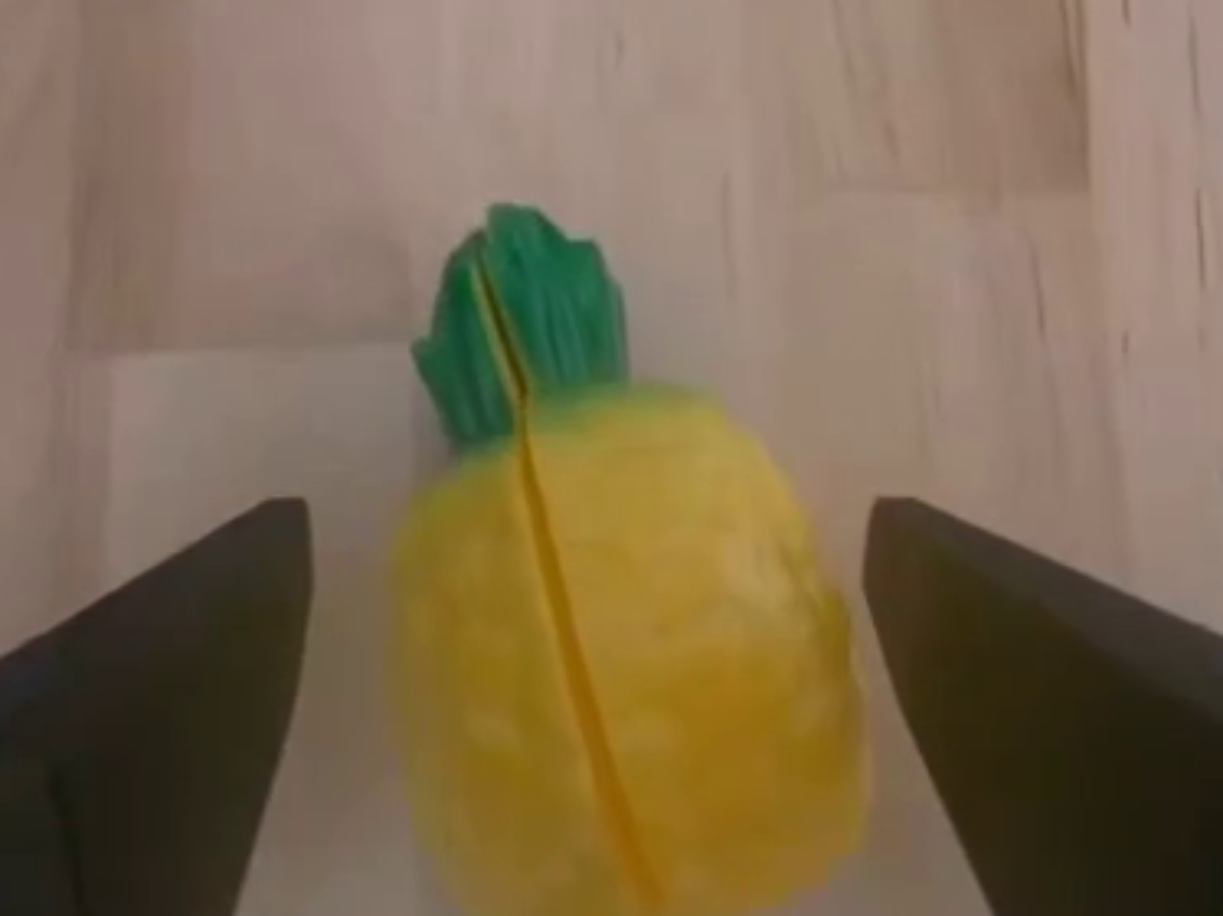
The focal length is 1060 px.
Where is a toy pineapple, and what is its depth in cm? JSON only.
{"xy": [626, 675], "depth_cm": 9.4}
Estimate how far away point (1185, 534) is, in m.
0.136
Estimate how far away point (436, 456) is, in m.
0.138
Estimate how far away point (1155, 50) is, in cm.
14.7
